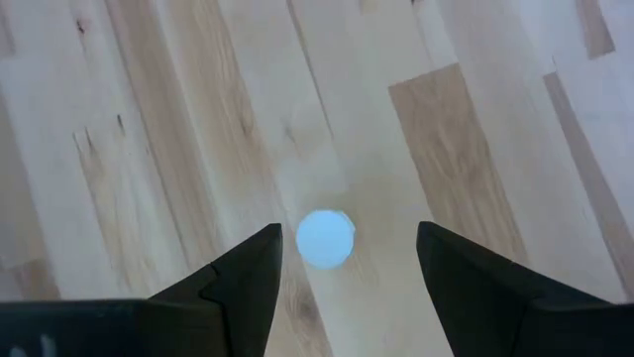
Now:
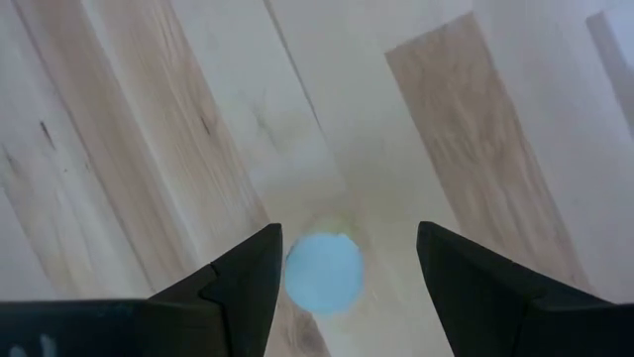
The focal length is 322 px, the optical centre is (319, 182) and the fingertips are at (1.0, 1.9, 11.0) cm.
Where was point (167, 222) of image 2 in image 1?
[205, 203]
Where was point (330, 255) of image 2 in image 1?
[330, 225]
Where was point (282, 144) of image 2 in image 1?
[302, 148]
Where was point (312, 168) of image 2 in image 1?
[323, 169]
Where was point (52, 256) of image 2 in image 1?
[110, 225]
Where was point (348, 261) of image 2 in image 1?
[343, 231]
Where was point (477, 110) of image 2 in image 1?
[457, 137]
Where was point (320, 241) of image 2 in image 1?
[323, 217]
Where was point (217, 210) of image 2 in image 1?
[244, 196]
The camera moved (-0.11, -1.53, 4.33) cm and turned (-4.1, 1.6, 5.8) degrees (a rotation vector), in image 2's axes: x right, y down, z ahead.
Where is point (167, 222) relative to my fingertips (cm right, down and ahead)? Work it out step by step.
Same point in image 1: (205, 203)
Lens distortion: small
Corrected for the turn = (205, 203) rotated by (4.1, -1.6, -5.8) degrees = (197, 192)
Shift in x = 197 - 167 = 30 px
Pixels from centre = 197 - 319 = -122 px
Depth = (focal length * move right - pixels from centre * move ahead) / shift = (322 * (-0.11) - (-122) * 4.33) / 30 = (-35.42 - (-528.26)) / 30 = 492.84 / 30 = 16.4 cm
Right of the camera = (x - centre x) * depth / focal length = (167 - 319) * 16.4 / 322 = -7.7 cm
Down from the camera = (y - centre y) * depth / focal length = (222 - 182) * 16.4 / 322 = 2.0 cm
Offset = (right, down, depth) - fingertips = (-7.7, 2.0, 16.4) - (1.0, 1.9, 11.0) = (-8.7, 0.1, 5.4) cm
Would closing now pinch that exact spot? no
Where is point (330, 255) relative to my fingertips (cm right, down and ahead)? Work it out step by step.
Same point in image 1: (330, 225)
Lens distortion: small
Corrected for the turn = (330, 225) rotated by (4.1, -1.6, -5.8) degrees = (324, 201)
Shift in y = 201 - 255 = -54 px
Pixels from centre = 201 - 182 = 19 px
Depth = (focal length * move down - pixels from centre * move ahead) / shift = (322 * (-1.53) - 19 * 4.33) / (-54) = (-492.66 - 82.27) / (-54) = -574.93 / (-54) = 10.6 cm
Right of the camera = (x - centre x) * depth / focal length = (330 - 319) * 10.6 / 322 = 0.4 cm
Down from the camera = (y - centre y) * depth / focal length = (255 - 182) * 10.6 / 322 = 2.4 cm
Offset = (right, down, depth) - fingertips = (0.4, 2.4, 10.6) - (1.0, 1.9, 11.0) = (-0.6, 0.5, -0.4) cm
Would closing now pinch that exact spot? yes
